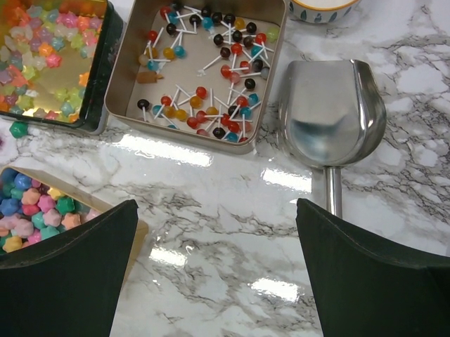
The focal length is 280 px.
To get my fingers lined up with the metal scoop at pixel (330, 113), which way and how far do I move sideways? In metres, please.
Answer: Roughly 0.135 m to the right.
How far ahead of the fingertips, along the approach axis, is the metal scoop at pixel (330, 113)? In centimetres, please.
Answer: 19.0 cm along the approach axis.
